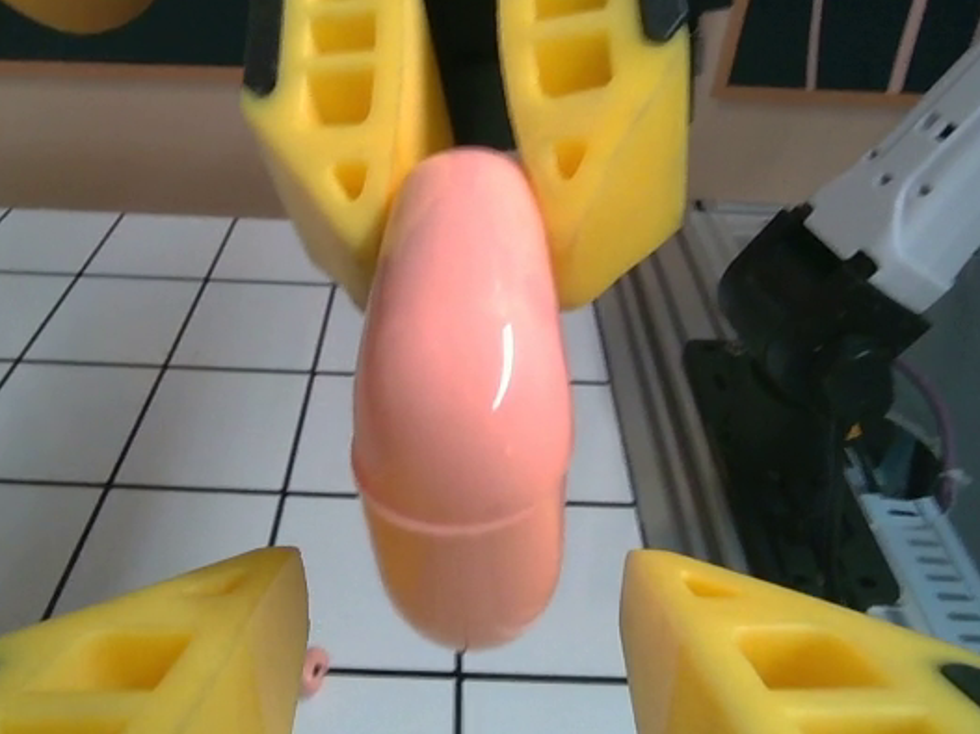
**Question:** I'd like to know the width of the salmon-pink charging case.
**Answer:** My estimate is 2.0 cm.

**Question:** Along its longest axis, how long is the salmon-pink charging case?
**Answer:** My estimate is 6.0 cm.

